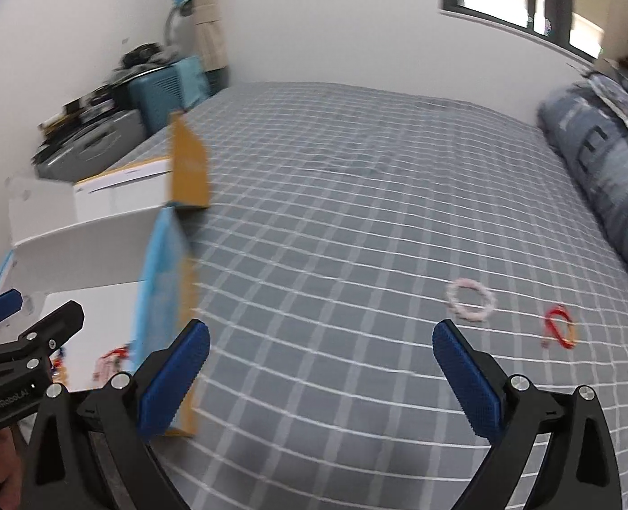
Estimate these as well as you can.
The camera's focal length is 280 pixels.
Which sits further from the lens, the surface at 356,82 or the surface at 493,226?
The surface at 356,82
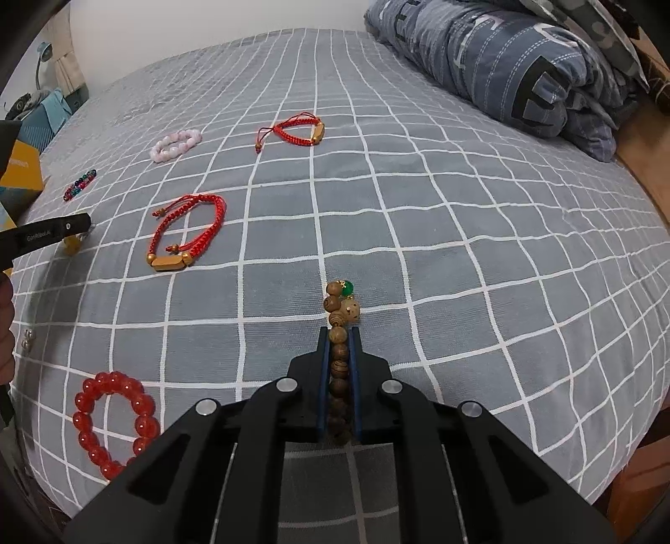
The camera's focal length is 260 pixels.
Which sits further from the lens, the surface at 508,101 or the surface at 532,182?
The surface at 508,101
